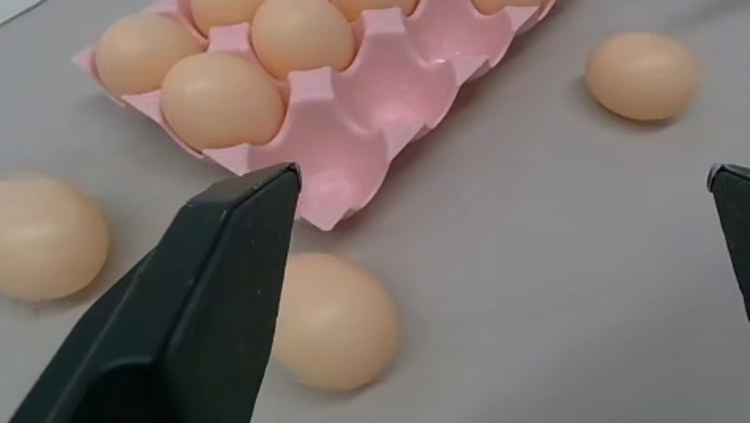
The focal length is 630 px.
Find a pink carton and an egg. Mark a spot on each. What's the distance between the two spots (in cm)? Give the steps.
Pink carton: pixel (353, 118), depth: about 24.7 cm
Egg: pixel (339, 325), depth: about 18.2 cm
Difference in the image plane: about 6.4 cm
Depth difference = 24.7 - 18.2 = 6.5 cm
Total distance = sqrt(difference in the image plane^2 + depth difference^2) = sqrt(6.4^2 + 6.5^2) = 9.1 cm
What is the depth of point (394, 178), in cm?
25.4
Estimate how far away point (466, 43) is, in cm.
28.6
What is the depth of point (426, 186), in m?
0.252
